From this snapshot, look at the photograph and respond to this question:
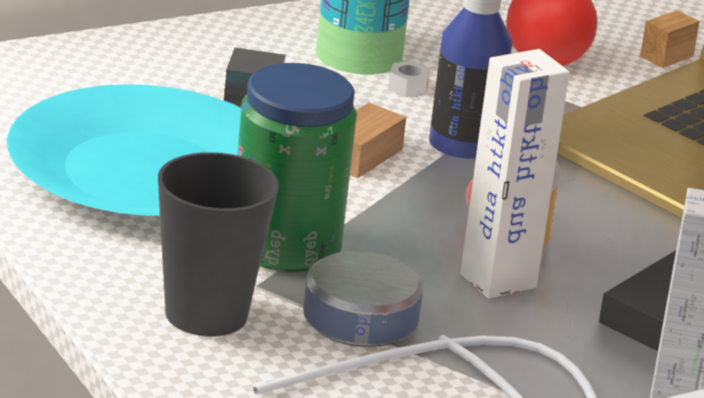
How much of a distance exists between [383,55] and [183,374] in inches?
20.62

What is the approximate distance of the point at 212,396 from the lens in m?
1.928

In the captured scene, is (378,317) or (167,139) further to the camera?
(167,139)

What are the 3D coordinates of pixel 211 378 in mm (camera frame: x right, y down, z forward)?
(-98, 126, 1948)

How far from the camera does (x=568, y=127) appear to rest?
231.1 cm

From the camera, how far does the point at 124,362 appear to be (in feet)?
6.412

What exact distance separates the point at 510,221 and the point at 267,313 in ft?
0.628

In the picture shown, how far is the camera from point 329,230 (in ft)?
6.800

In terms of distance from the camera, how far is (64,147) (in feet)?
7.251

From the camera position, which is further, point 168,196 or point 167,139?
point 167,139

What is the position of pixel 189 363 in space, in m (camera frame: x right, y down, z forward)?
(-0.114, 0.116, 1.962)

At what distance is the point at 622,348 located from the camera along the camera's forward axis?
6.672 feet

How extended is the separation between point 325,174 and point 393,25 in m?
0.365

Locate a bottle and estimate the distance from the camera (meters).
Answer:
(466,76), 2.235 meters

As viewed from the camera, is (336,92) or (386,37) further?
(386,37)

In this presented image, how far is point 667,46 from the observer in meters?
2.453

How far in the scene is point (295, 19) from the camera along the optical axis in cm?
247.5

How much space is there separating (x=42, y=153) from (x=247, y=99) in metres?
0.222

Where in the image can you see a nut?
(408, 79)
